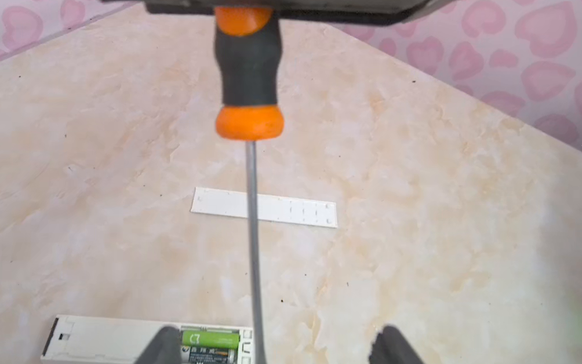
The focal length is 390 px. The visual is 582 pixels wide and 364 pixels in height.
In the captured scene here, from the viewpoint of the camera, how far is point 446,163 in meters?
0.495

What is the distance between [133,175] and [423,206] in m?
0.320

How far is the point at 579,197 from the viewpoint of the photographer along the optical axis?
497 millimetres

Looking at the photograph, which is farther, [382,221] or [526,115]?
[526,115]

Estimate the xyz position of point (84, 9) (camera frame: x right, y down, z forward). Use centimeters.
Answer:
(-33.0, -25.8, 57.7)

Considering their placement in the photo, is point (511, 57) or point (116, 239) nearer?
point (116, 239)

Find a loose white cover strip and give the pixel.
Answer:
[262,206]

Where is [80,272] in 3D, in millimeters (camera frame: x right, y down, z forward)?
(-185, 72, 346)

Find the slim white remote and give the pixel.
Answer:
(106, 344)

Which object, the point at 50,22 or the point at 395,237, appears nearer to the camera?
the point at 395,237

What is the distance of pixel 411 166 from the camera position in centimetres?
48.4

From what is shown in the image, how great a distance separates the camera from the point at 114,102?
0.471 metres

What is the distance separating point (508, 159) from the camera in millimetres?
517

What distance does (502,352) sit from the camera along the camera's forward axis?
36.8cm

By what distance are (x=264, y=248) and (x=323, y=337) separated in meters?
0.090

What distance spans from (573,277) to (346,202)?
23.9 centimetres

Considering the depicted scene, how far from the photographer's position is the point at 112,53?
52.5 centimetres

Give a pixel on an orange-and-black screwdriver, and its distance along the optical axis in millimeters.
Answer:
(248,67), 99 millimeters

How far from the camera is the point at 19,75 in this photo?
1.549 ft

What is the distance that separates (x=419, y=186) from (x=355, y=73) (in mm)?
204
